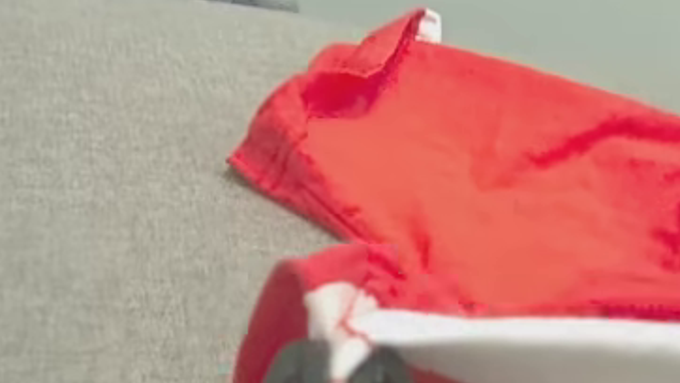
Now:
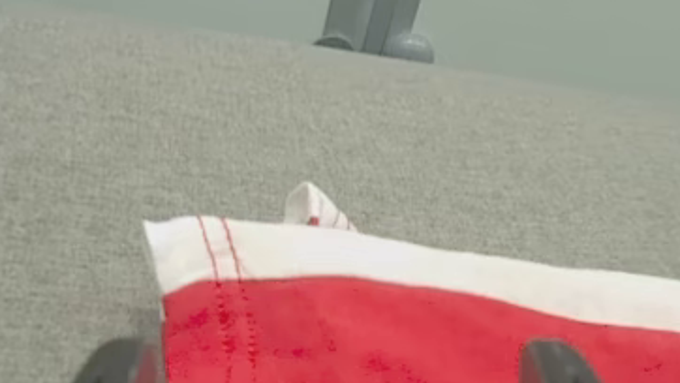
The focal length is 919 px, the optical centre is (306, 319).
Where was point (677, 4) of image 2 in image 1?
out of view
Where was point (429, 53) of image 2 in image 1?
[294, 4]
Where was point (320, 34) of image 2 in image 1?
out of view
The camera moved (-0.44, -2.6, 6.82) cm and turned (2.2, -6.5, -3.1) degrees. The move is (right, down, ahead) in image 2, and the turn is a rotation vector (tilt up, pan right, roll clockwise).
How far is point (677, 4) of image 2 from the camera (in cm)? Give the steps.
In image 1: out of view, so can't triangulate
Depth: about 69.1 cm
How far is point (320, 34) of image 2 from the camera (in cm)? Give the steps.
In image 1: out of view, so can't triangulate
Depth: about 66.9 cm
